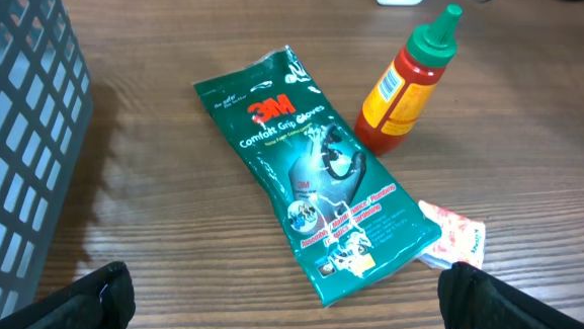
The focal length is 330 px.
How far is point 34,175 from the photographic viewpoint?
0.26 meters

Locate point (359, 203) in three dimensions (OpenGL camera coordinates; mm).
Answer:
(68, -40, -330)

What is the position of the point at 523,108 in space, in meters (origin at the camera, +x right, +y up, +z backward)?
(0.333, 0.080, -0.467)

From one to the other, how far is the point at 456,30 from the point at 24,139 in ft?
1.94

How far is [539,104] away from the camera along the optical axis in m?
0.48

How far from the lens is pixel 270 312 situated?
11.85 inches

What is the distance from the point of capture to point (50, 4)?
26.0 centimetres

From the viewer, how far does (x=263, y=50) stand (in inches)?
18.15

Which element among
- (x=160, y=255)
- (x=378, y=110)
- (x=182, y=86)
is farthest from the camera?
(x=182, y=86)

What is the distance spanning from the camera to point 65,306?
0.07 meters

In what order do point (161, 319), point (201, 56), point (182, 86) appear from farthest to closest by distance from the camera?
point (201, 56) > point (182, 86) > point (161, 319)

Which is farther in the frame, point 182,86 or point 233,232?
point 182,86

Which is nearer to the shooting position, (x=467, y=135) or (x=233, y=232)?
(x=233, y=232)

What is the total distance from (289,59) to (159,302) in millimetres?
311

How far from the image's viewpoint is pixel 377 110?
34.1cm

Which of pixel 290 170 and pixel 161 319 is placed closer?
pixel 161 319

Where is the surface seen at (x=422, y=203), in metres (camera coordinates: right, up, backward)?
(0.137, -0.042, -0.344)

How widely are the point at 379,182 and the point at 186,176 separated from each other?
204mm

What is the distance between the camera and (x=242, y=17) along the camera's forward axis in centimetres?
48.9

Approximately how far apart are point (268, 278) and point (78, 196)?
0.686 ft

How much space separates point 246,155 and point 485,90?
1.201ft

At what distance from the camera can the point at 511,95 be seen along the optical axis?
0.48 m

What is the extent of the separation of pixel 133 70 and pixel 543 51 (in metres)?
0.63
